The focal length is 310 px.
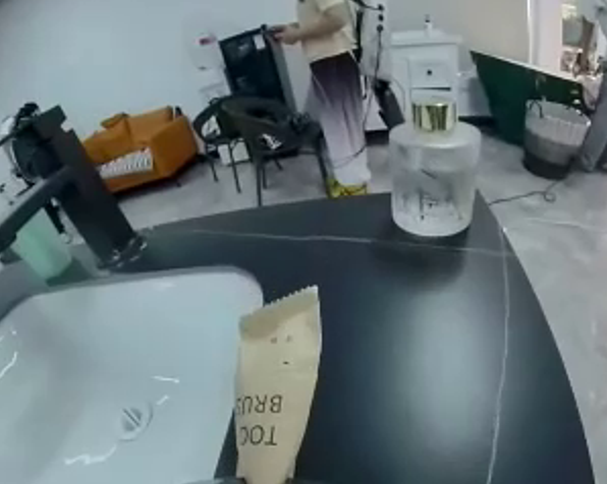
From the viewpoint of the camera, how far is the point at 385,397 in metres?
0.147

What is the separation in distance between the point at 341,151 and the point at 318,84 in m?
0.357

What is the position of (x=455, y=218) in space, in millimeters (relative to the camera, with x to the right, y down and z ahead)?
(115, -21, 230)

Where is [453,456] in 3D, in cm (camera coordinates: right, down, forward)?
(7.4, 9.6, 11.5)

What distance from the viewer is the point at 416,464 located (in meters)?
0.116

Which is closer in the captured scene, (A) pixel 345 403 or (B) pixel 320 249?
(A) pixel 345 403

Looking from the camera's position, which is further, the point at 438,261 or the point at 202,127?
the point at 202,127

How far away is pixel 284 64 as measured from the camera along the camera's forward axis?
2514 millimetres

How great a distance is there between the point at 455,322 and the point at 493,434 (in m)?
0.071

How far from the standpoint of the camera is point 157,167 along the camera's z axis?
8.684 ft

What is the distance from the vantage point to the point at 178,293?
0.868 ft

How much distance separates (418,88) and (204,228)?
7.548ft

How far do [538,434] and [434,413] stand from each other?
55 mm

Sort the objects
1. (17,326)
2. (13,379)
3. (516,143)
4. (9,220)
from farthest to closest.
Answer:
(516,143) → (17,326) → (13,379) → (9,220)

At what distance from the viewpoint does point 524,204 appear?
5.118 feet

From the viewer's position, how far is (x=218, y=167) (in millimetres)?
2903

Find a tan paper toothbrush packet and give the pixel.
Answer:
(273, 397)

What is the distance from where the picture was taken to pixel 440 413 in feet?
0.438
